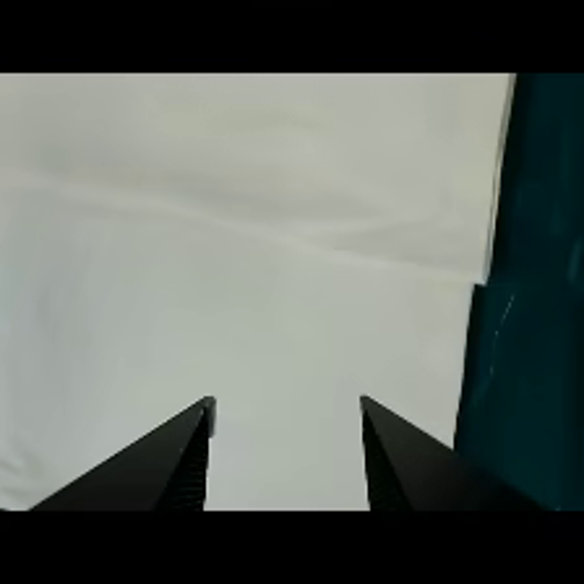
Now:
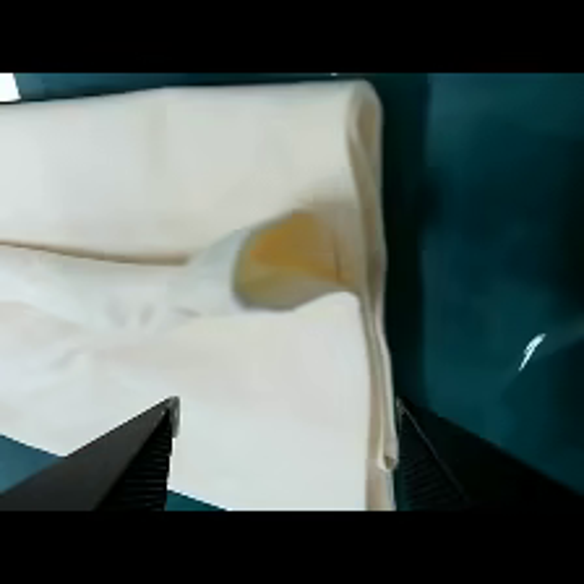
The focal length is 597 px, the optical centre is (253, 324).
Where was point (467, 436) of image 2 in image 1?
on the gripper
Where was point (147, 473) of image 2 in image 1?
on the gripper
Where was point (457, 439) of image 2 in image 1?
on the gripper
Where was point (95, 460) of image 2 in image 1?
on the gripper
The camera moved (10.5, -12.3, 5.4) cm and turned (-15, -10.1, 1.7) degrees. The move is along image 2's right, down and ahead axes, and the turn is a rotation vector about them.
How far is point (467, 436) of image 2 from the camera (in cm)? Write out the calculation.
Same point in image 1: it moves with the camera, so can't triangulate
Estimated depth ≈ 14.2 cm
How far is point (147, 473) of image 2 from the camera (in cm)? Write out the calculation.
Same point in image 1: it moves with the camera, so can't triangulate
Estimated depth ≈ 14.1 cm
